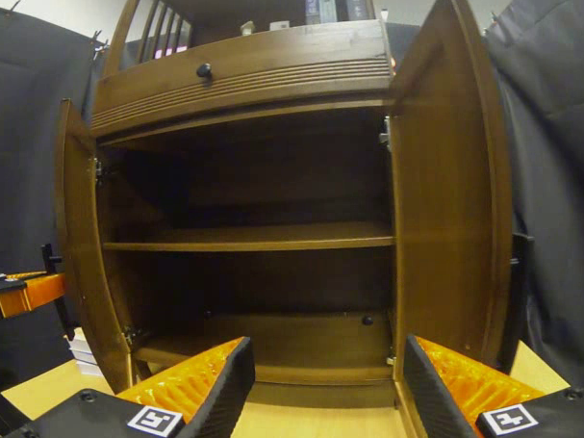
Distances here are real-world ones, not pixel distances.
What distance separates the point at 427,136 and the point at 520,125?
3.213 ft

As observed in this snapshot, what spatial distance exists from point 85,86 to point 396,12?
1446 millimetres

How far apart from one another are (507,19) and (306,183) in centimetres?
107.8

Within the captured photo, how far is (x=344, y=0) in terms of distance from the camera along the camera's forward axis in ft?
1.646

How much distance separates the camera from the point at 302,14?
2.137 feet

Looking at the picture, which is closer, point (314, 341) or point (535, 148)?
point (314, 341)

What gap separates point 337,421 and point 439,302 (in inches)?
15.50

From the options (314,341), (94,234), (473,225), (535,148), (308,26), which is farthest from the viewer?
(535,148)

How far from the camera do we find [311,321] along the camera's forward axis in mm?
743

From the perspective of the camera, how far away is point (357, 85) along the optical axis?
38.0cm

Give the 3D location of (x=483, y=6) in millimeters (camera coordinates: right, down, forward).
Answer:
(829, -1111, 870)

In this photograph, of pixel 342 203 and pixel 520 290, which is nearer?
pixel 520 290

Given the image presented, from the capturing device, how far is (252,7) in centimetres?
69.0

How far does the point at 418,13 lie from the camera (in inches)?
42.01

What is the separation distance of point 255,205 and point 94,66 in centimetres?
105.1

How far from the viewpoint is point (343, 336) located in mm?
627

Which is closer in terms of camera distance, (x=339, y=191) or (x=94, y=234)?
(x=94, y=234)

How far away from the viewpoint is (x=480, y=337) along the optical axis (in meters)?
0.142

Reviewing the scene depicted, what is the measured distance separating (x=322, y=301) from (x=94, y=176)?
2.135ft

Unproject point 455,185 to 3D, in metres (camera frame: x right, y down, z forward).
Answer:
(0.107, -0.025, 0.182)

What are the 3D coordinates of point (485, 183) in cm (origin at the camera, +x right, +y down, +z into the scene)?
(9.9, -2.1, 13.6)

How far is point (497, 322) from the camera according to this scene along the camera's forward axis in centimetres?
13.1

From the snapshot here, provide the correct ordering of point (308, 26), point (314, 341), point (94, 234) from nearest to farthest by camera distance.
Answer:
point (308, 26) < point (94, 234) < point (314, 341)
